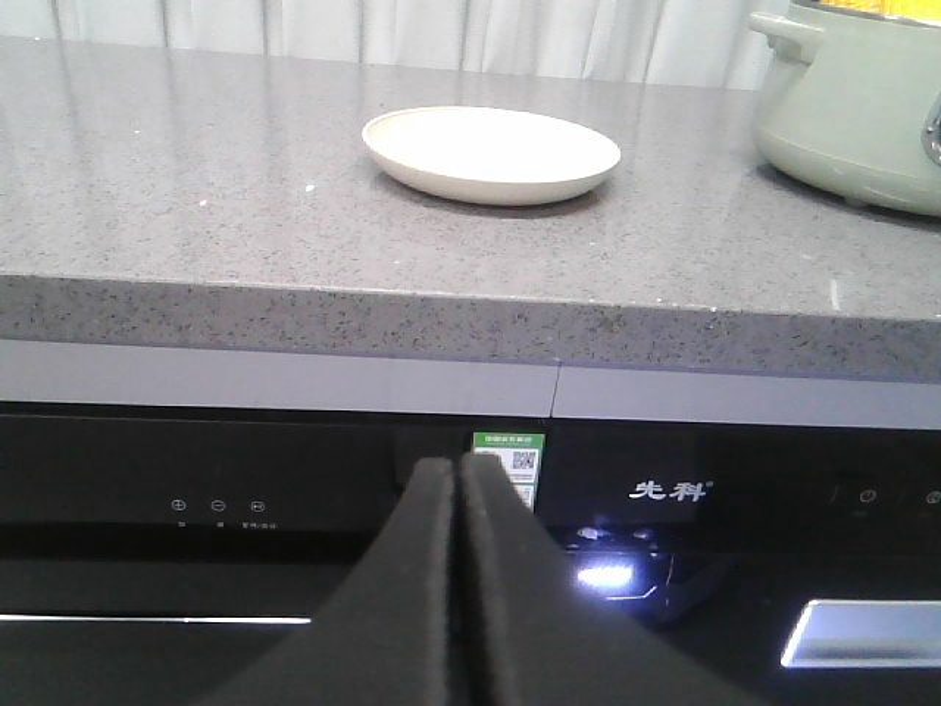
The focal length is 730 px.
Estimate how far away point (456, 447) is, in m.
0.429
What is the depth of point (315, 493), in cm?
44.1
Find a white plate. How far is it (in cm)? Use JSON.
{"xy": [478, 155], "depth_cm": 60.4}
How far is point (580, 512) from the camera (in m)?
0.458
